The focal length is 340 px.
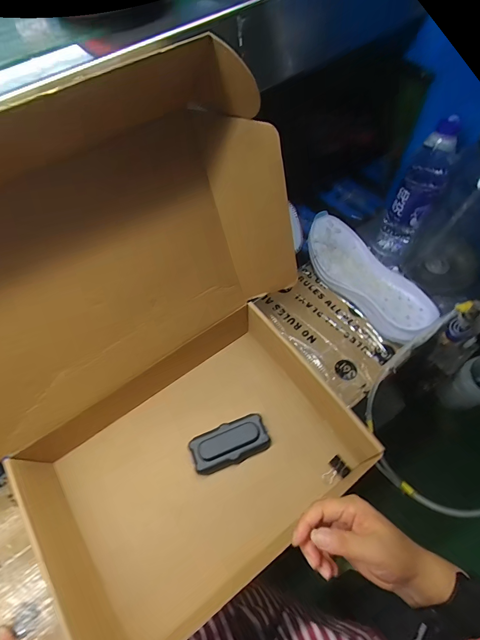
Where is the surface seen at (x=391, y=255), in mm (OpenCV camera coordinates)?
(293, -125, 664)

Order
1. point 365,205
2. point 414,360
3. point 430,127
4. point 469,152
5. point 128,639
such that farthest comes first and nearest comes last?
point 365,205, point 414,360, point 430,127, point 469,152, point 128,639

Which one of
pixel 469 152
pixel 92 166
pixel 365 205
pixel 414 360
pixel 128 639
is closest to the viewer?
pixel 92 166

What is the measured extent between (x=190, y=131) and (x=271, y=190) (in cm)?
9.9

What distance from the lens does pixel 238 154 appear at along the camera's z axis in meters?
0.340

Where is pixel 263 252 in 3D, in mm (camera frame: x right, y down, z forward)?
(29, -85, 432)

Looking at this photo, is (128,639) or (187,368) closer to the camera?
(128,639)

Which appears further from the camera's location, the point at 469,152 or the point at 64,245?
the point at 469,152

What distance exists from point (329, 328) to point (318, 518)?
315 mm

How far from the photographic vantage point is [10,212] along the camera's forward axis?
30.7cm

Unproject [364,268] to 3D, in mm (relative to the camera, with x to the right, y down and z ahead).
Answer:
(221, -90, 605)

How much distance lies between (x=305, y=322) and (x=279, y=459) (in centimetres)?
22.2

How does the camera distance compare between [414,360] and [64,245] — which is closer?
[64,245]

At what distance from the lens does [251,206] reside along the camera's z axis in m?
0.390

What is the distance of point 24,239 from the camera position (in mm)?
326

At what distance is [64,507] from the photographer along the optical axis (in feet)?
1.442

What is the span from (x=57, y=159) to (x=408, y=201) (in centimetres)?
50.6

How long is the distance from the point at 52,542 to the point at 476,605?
1.410 feet

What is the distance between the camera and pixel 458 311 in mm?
460

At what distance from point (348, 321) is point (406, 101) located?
1.245 ft

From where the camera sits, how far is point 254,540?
41.7cm

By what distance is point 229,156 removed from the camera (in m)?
0.343

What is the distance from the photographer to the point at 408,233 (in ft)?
2.028
